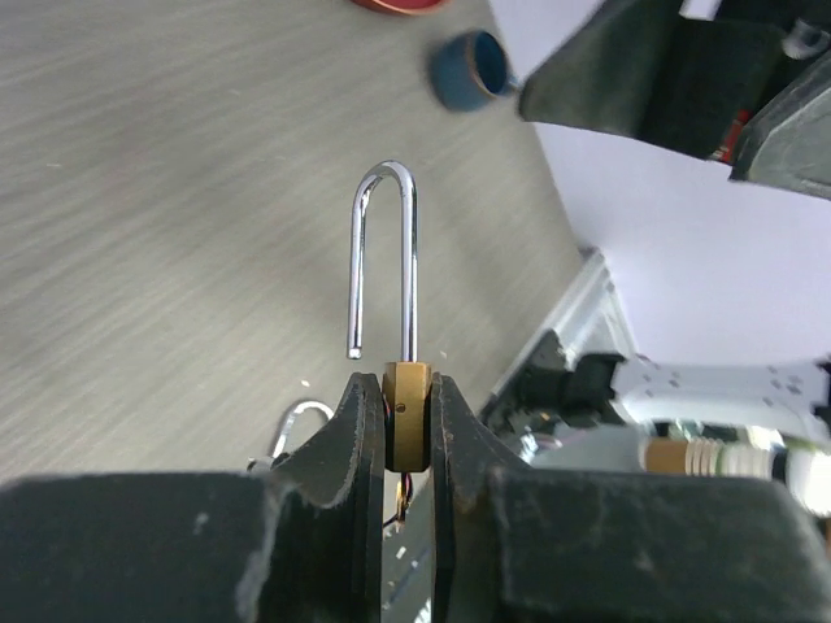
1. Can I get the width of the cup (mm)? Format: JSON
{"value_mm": 95}
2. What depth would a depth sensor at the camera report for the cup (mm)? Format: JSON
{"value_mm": 558}
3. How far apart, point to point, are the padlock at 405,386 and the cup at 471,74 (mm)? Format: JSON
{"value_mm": 522}
